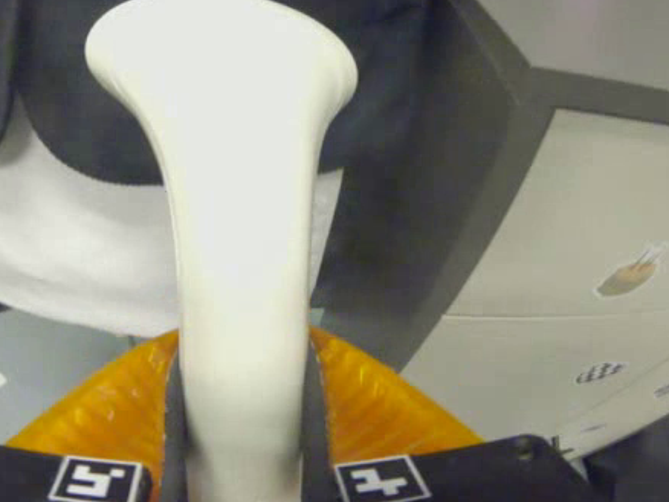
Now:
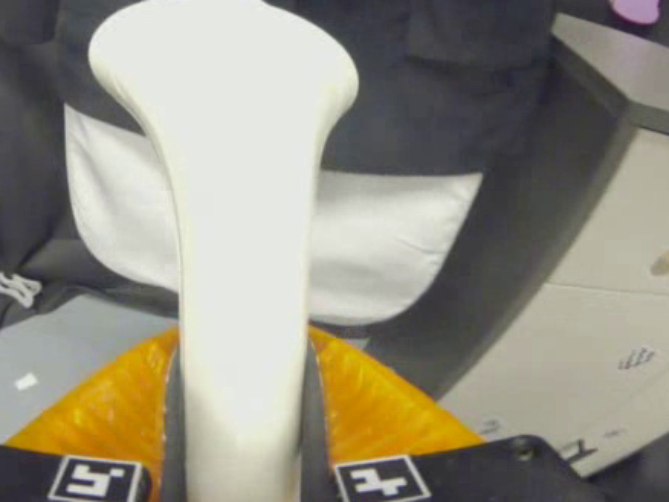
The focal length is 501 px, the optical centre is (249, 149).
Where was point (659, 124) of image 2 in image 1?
[579, 98]
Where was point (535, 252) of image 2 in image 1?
[428, 265]
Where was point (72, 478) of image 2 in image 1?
on the gripper
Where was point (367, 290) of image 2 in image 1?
hidden
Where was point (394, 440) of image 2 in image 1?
on the gripper
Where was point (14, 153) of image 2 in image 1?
out of view
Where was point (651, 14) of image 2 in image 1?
out of view
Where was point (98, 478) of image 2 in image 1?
on the gripper
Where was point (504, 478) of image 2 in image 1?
on the gripper
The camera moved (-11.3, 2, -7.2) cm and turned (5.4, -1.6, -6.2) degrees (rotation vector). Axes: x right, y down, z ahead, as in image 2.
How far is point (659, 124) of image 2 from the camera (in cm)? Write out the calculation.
In image 1: (579, 98)
Lens distortion: too large to triangulate
Depth by eye ≈ 22.3 cm
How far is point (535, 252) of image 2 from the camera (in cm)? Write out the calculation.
In image 1: (428, 265)
Lens distortion: too large to triangulate
Depth by eye ≈ 31.5 cm
